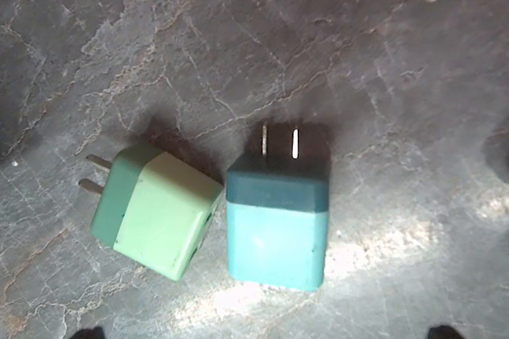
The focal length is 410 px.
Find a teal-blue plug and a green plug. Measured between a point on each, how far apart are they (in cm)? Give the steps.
Teal-blue plug: pixel (275, 191), depth ~ 16.0 cm
Green plug: pixel (156, 206), depth ~ 17.3 cm
Gap in the image plane ~ 5.0 cm
Depth gap = 17.3 - 16.0 = 1.3 cm
Straight-line distance = sqrt(gap in the image plane**2 + depth gap**2) = sqrt(5.0**2 + 1.3**2) = 5.2 cm
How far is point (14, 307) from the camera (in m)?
0.231
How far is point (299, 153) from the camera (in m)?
0.184
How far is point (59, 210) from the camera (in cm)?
21.6
